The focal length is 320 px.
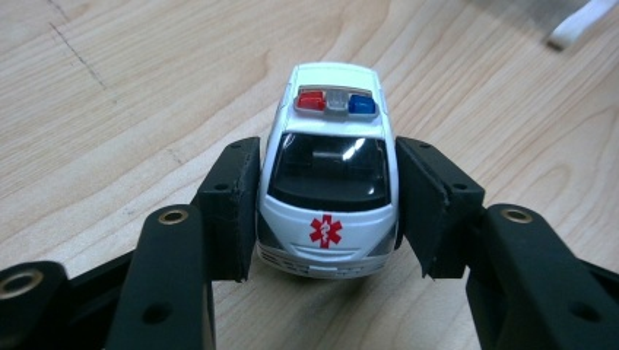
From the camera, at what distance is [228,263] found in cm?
8.0

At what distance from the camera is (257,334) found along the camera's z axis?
0.313ft

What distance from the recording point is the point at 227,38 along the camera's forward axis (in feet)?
0.53

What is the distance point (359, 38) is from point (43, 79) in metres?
0.15

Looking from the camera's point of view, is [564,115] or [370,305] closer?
[370,305]

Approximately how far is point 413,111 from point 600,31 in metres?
0.13

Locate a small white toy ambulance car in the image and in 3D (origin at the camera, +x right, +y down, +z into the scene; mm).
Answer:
(332, 171), at (6, -1, 86)

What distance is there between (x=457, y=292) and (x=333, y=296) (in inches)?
1.60

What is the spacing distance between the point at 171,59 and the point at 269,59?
1.86 inches

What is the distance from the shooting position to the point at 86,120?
0.437ft

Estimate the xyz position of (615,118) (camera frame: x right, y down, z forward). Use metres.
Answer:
(0.138, -0.025, 0.142)

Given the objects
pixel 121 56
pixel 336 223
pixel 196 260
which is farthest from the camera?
pixel 121 56

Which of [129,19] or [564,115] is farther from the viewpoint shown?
[129,19]

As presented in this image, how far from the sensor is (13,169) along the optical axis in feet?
0.40

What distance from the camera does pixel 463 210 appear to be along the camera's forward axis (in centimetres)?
7.5

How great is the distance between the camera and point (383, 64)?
0.15 m

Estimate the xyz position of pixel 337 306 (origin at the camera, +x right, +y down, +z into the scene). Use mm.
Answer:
(9, 42, 100)

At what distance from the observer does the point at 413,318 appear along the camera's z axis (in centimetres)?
9.9
